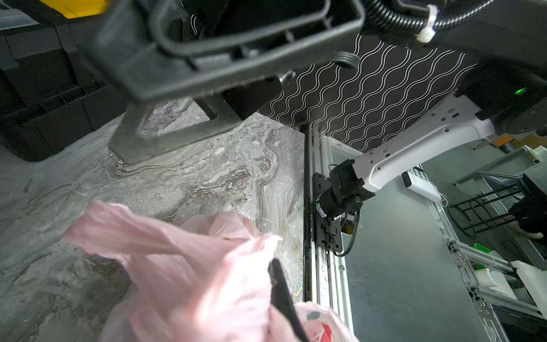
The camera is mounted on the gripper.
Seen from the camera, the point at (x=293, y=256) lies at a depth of 40.3 centimetres.
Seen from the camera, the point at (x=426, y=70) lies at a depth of 51.3 centimetres.
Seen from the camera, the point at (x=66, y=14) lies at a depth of 28.1 centimetres.
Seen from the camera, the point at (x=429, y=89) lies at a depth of 54.6 centimetres.
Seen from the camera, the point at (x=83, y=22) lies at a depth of 28.7 centimetres.
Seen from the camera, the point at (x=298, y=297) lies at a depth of 36.2 centimetres.
